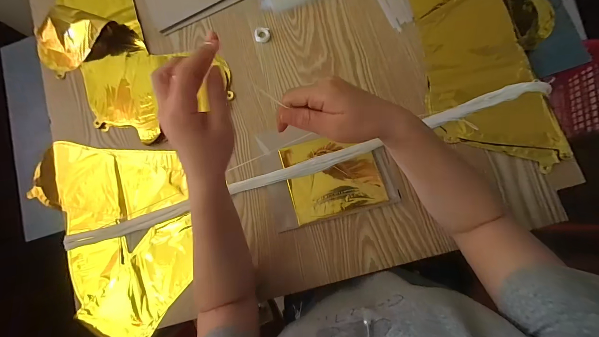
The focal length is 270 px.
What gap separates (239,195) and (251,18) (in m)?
0.311

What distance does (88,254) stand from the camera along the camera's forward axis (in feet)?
1.524

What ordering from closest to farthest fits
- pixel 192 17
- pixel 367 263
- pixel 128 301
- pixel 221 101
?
pixel 221 101, pixel 367 263, pixel 128 301, pixel 192 17

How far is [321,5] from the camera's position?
47.4 cm

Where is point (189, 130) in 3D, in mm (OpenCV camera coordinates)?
(-96, -34, 242)

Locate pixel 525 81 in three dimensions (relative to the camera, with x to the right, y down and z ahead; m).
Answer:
(0.336, -0.130, 0.409)

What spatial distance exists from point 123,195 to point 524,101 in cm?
65.7

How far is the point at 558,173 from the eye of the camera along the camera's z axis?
15.49 inches

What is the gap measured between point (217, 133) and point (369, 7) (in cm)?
37.9

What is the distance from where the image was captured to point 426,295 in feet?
0.964

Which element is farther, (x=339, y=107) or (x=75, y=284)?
(x=75, y=284)

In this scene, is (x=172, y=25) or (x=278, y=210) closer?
(x=278, y=210)

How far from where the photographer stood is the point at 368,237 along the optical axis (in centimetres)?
41.5

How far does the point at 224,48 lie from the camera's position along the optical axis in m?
0.478

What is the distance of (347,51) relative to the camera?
0.459 m

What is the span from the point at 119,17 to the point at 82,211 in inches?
14.12

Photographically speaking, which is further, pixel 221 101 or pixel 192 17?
pixel 192 17

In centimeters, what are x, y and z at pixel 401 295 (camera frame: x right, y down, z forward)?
(11.2, 13.9, 30.1)

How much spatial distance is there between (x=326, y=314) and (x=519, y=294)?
0.621 feet

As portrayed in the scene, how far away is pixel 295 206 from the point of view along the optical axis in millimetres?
431

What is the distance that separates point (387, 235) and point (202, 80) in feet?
1.079

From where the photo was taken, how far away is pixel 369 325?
0.276 meters

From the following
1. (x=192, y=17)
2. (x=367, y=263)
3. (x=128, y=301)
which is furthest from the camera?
(x=192, y=17)
